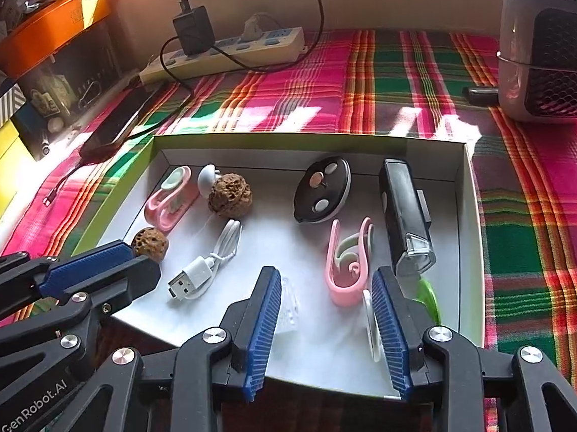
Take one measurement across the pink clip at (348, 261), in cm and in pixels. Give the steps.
Actual span ≈ 2.2 cm
Edges: (327, 260), (369, 263)
Span in pixels = sqrt((369 - 327)^2 + (263 - 260)^2) = 42 px
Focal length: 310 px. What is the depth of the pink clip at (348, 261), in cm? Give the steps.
Distance from the camera = focal length * actual span / span in pixels = 310 * 2.2 / 42 = 16.2 cm
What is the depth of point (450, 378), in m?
0.060
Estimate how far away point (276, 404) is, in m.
0.127
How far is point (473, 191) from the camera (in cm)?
15.1
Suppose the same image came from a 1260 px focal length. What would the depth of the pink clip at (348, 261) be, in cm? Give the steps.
Distance from the camera = focal length * actual span / span in pixels = 1260 * 2.2 / 42 = 66.0 cm
